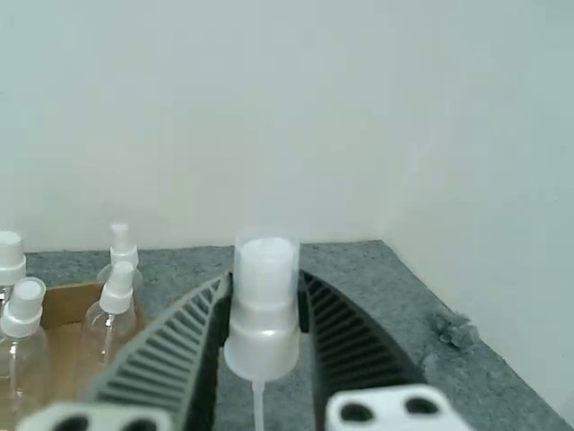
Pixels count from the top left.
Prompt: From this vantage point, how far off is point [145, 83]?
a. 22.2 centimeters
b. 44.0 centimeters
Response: b

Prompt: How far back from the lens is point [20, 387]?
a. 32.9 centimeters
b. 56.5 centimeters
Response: a

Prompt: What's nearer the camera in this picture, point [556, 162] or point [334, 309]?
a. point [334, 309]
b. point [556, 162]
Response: a

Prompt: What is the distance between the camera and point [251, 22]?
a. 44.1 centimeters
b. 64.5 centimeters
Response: a

